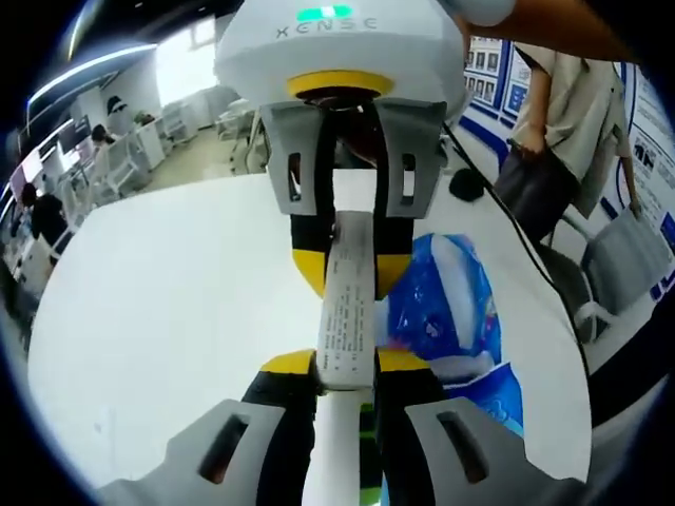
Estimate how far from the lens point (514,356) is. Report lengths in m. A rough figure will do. 0.16
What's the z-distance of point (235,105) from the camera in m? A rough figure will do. 1.44
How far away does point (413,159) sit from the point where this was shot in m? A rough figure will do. 0.10
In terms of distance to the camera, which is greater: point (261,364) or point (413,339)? point (261,364)
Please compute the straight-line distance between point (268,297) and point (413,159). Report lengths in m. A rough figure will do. 0.18
